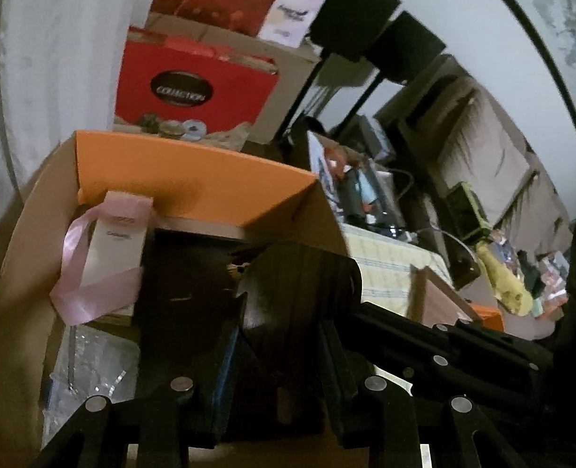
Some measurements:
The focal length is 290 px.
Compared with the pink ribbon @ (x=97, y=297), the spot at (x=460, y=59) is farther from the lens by 66.4 centimetres.
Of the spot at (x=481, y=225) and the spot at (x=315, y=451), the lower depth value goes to the spot at (x=315, y=451).
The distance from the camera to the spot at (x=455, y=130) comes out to 86.8 centimetres.
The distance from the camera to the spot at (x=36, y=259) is 15.1 centimetres.
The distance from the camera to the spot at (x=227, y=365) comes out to 8.8 centimetres.
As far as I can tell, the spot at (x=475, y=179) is 91.1 centimetres from the camera.
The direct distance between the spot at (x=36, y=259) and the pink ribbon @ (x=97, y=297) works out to 5.8 centimetres.
